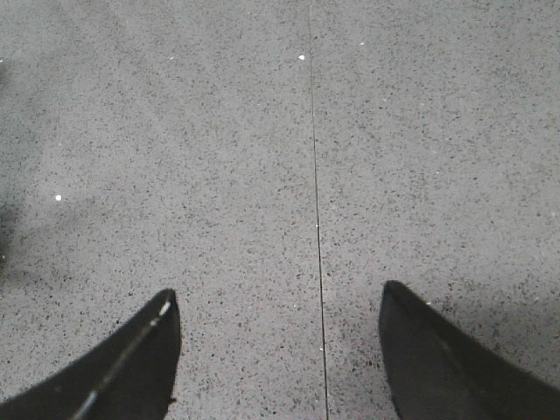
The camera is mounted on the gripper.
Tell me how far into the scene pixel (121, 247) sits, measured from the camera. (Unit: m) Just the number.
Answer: 0.383
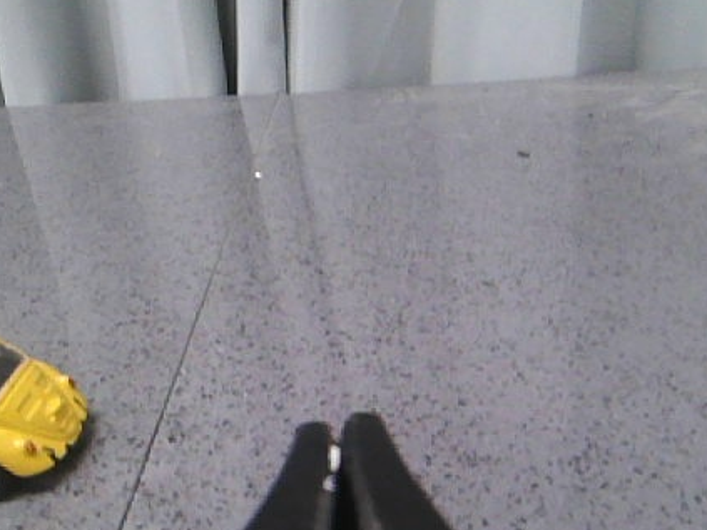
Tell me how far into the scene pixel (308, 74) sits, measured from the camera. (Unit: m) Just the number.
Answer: 0.677
